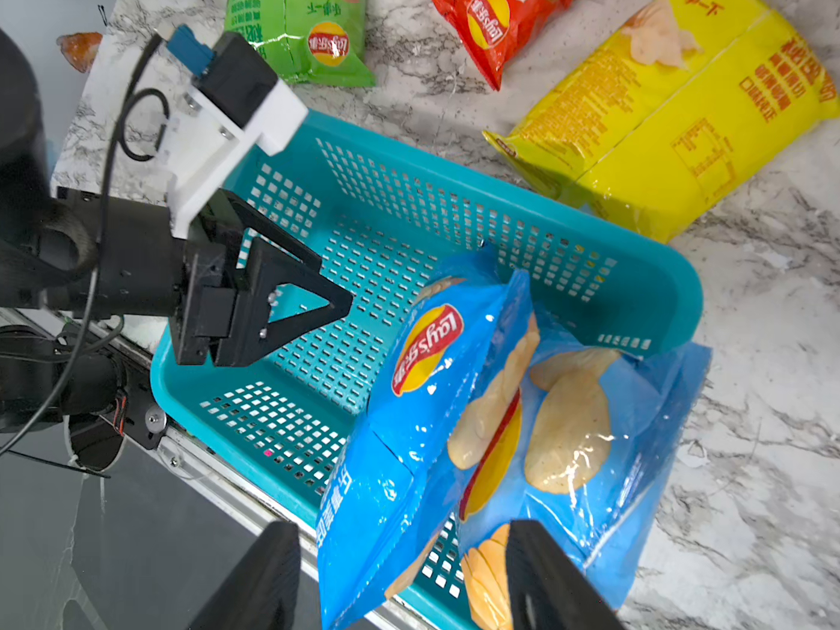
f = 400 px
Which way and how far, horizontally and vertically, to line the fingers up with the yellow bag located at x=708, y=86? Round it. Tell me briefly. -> About 0.21 m to the right and 0.10 m up.
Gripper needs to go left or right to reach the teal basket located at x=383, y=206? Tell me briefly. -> Left, no doubt.
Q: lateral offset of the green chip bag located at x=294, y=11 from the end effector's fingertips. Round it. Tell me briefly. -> Probably 0.10 m to the left.
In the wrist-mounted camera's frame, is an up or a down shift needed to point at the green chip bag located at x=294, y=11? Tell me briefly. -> Nudge it up.
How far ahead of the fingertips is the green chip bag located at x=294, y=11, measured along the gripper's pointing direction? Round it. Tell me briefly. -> That'd be 0.40 m.
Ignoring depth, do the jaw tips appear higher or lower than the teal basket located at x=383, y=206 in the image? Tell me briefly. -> In the image, the jaw tips appear lower than the teal basket located at x=383, y=206.
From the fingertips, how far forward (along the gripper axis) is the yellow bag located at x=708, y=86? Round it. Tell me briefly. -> Roughly 0.25 m.
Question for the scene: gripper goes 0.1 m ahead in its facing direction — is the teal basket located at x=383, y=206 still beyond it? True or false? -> True.
